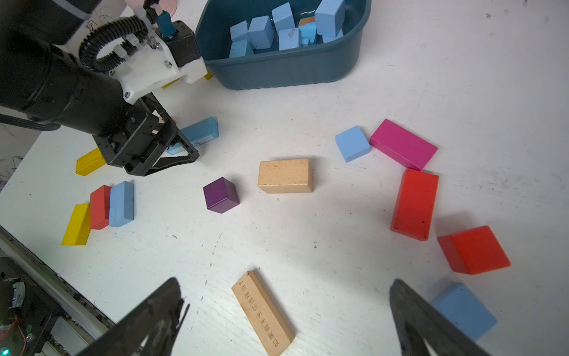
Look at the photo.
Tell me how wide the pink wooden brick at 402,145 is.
31 mm.
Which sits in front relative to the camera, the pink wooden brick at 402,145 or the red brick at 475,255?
The red brick.
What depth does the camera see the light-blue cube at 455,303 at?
163 mm.
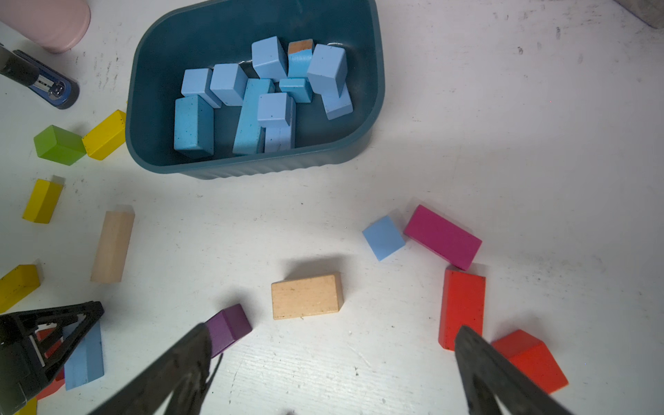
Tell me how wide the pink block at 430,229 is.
29 mm.
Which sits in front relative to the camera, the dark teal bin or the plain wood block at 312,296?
The plain wood block.
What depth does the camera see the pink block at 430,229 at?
211 mm.
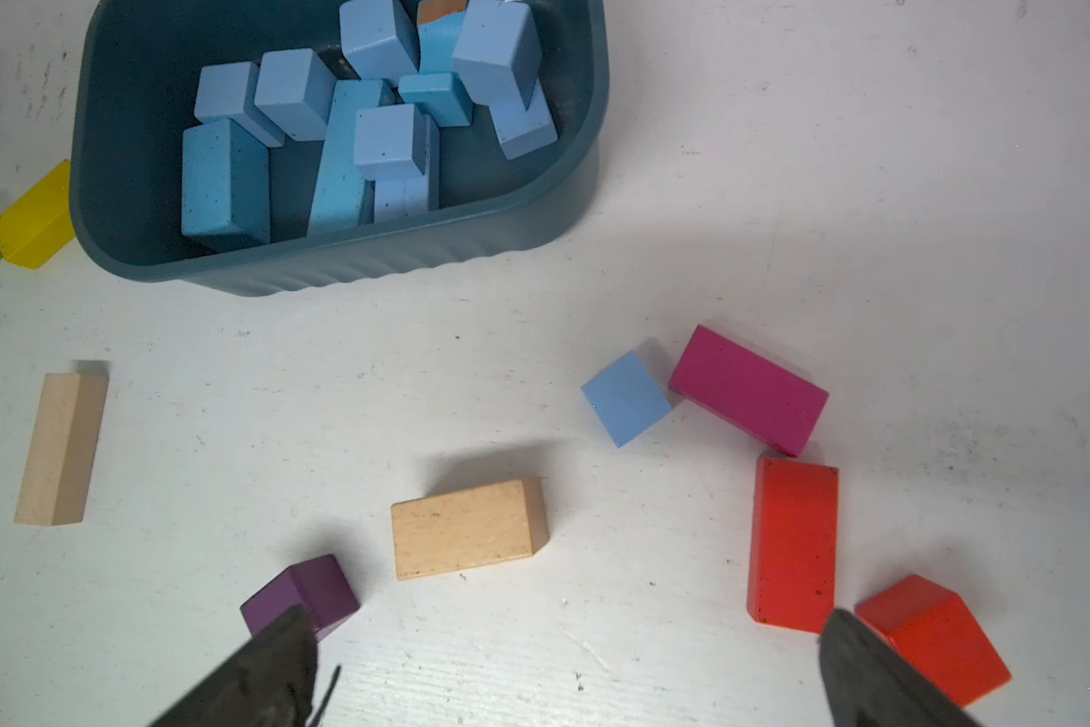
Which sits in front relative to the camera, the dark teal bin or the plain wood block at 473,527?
The plain wood block.
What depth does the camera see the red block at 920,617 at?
170 mm.
